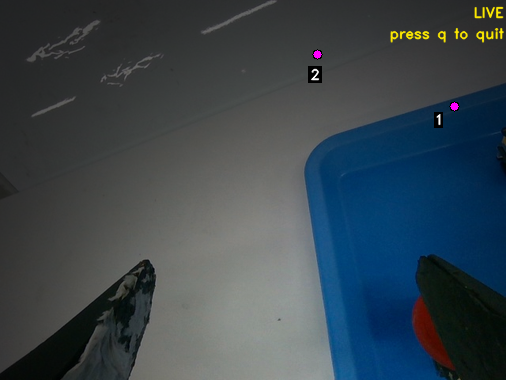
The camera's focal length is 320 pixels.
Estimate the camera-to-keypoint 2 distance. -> 37.5 cm.
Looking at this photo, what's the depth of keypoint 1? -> 24.6 cm.
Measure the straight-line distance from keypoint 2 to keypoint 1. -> 18.2 cm.
